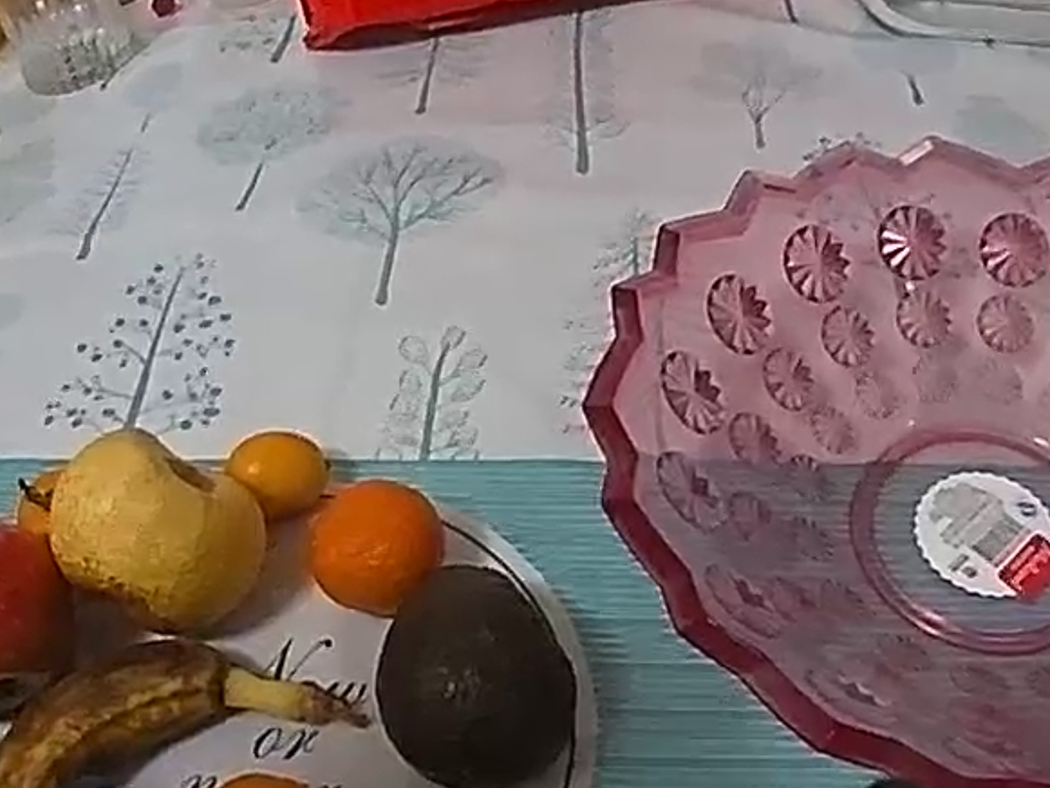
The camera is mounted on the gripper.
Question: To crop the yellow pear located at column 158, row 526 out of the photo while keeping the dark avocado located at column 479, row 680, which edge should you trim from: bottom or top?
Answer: top

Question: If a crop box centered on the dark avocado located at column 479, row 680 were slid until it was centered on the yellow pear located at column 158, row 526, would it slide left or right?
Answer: left

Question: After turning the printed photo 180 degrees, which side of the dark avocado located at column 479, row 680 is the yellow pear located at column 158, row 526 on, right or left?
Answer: right

